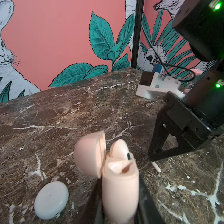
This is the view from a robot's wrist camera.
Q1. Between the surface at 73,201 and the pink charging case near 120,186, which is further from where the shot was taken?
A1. The surface at 73,201.

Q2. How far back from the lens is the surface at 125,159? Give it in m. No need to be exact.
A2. 0.08 meters.

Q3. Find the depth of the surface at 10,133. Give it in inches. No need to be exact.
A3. 14 inches.

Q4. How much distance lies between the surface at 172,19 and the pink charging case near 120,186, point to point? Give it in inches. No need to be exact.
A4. 30 inches.

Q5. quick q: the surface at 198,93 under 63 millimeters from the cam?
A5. No.

